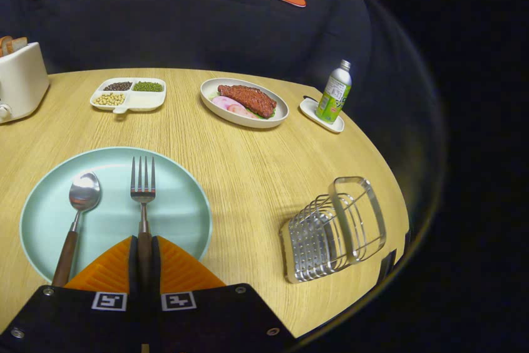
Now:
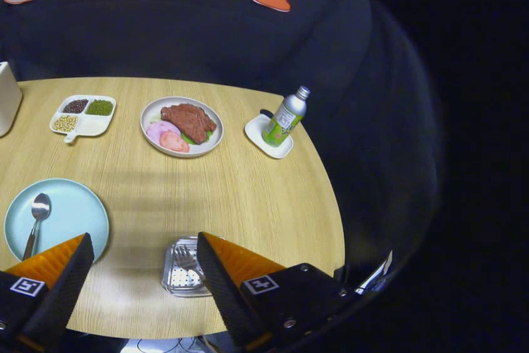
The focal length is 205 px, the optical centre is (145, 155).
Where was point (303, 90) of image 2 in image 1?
[346, 62]
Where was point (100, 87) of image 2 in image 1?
[140, 73]
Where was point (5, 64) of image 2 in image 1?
[34, 43]
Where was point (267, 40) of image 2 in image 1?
[292, 33]
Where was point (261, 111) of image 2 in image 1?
[305, 97]
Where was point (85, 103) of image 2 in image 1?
[129, 84]
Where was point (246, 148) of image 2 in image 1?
[308, 123]
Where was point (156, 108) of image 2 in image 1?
[212, 86]
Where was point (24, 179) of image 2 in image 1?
[55, 159]
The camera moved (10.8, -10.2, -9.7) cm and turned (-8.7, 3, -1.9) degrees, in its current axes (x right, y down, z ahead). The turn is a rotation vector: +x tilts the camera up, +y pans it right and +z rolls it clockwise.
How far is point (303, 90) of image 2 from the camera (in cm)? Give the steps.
Same point in image 1: (346, 62)
Lens distortion: too large to triangulate
Depth ≈ 31.3 cm
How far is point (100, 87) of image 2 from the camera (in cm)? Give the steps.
Same point in image 1: (140, 73)
Lens distortion: too large to triangulate
Depth ≈ 60.1 cm
